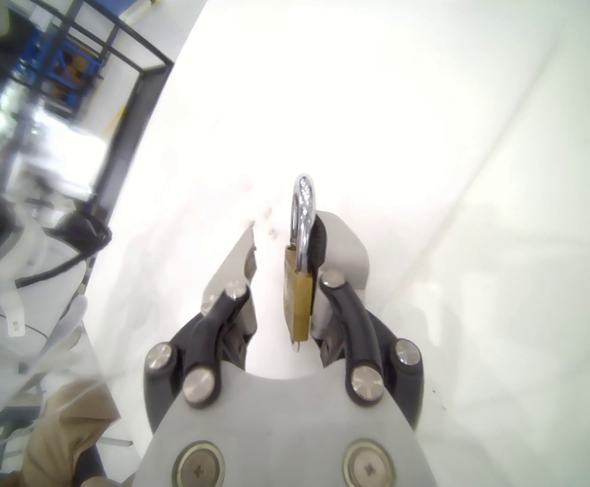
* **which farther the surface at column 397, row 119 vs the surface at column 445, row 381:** the surface at column 397, row 119
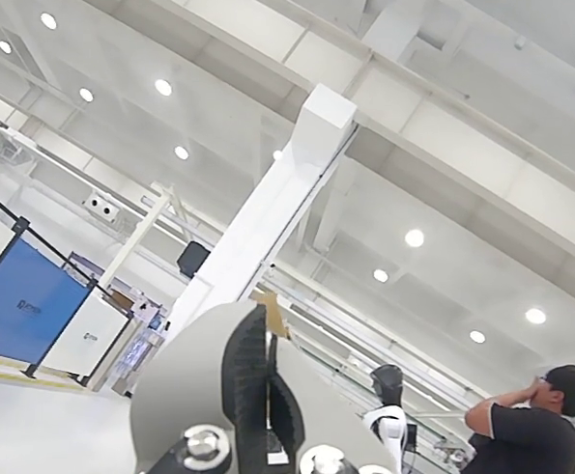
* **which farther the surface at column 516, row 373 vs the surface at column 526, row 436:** the surface at column 516, row 373
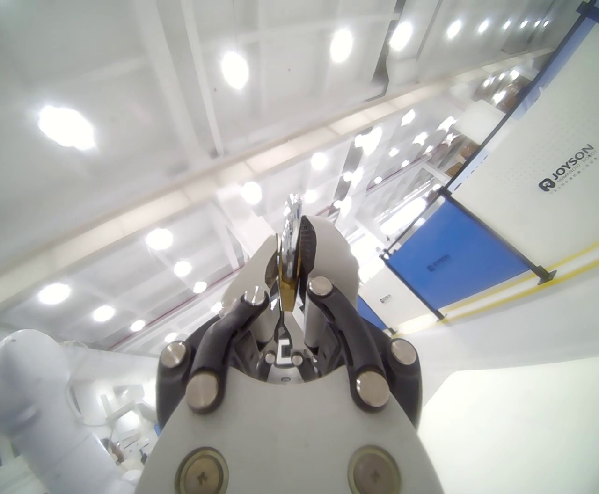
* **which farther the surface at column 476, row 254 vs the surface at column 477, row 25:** the surface at column 477, row 25
